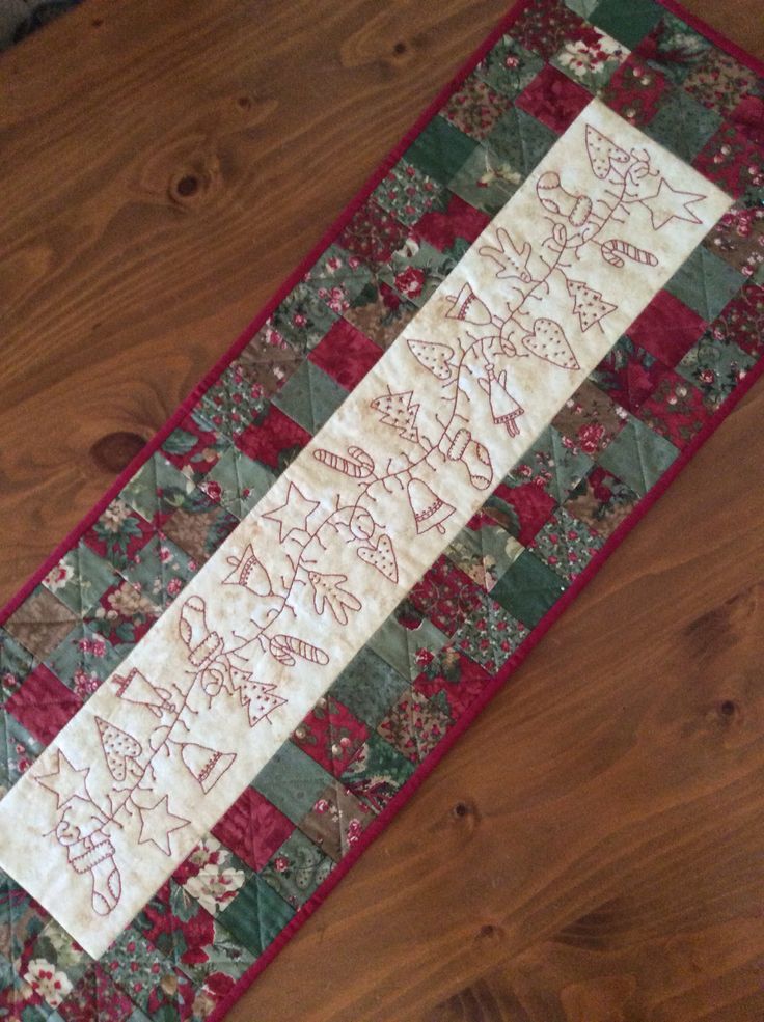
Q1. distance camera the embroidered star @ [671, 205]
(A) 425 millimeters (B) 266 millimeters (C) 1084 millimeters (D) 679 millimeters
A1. (C)

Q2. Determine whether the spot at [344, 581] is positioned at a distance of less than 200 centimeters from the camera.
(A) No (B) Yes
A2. (B)

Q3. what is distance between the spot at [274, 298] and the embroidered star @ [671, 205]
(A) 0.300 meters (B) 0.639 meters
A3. (A)

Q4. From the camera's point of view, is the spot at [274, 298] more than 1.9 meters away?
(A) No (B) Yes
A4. (A)

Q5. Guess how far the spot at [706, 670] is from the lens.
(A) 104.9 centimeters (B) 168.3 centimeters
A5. (A)

